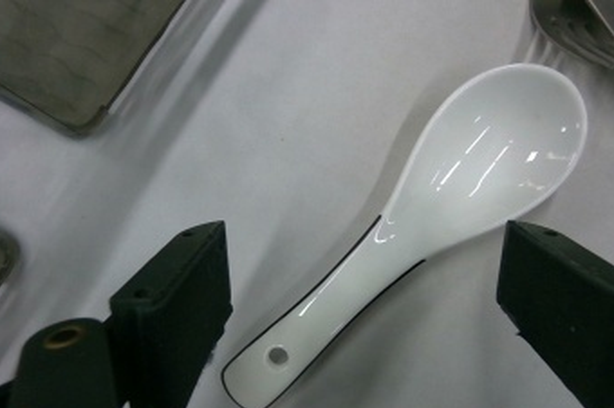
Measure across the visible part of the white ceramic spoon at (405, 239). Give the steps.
True size: about 13.5 cm
Edges: (240, 406), (565, 80)
Size in the image = sqrt((565 - 240)^2 + (406 - 80)^2) = 460 px
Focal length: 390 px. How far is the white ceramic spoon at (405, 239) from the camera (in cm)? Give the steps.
Distance from the camera = focal length * true size / size in the image = 390 * 13.5 / 460 = 11.4 cm
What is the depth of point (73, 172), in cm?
12.9
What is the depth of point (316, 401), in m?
0.118
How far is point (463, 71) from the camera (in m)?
0.139
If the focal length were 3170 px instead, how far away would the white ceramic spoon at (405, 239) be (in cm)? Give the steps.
Distance from the camera = focal length * true size / size in the image = 3170 * 13.5 / 460 = 93.0 cm
